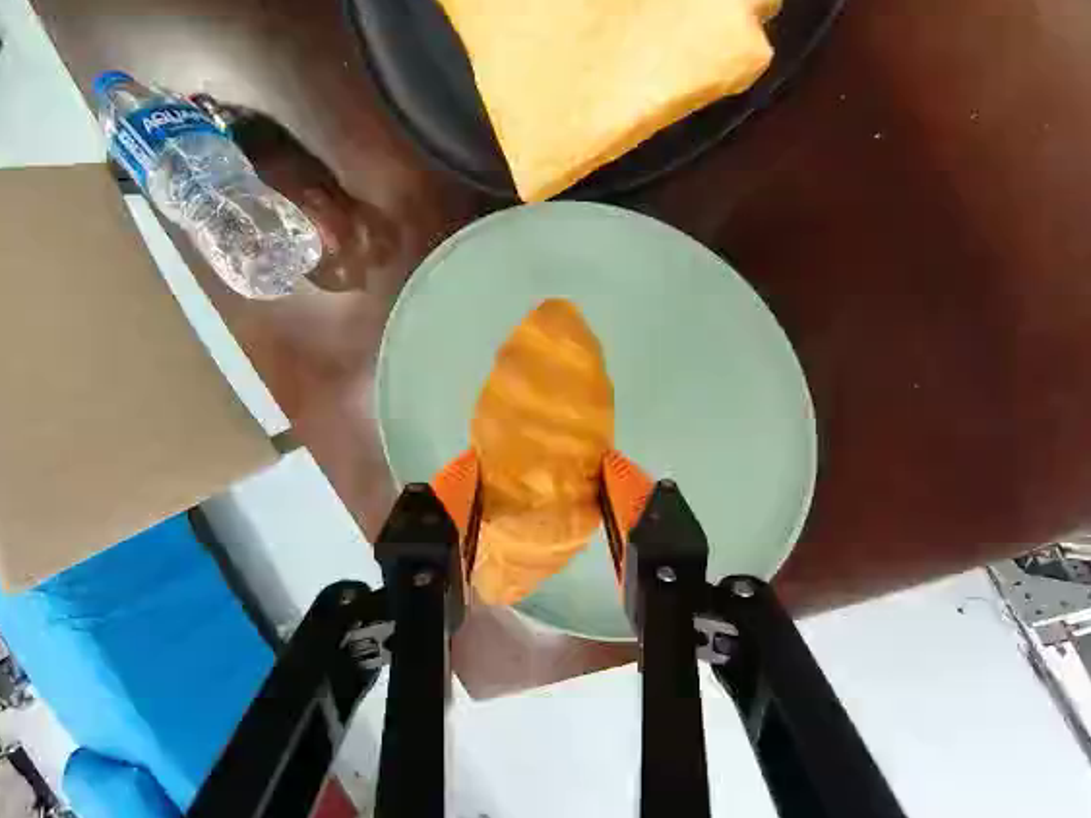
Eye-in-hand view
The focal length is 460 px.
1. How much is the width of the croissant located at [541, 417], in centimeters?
5.2 cm
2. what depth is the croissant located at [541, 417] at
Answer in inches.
6.6 in
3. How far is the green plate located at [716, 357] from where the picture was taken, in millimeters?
230 mm
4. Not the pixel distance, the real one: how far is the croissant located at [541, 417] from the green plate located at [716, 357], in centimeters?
10.9 cm
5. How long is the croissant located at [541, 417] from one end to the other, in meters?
0.109 m
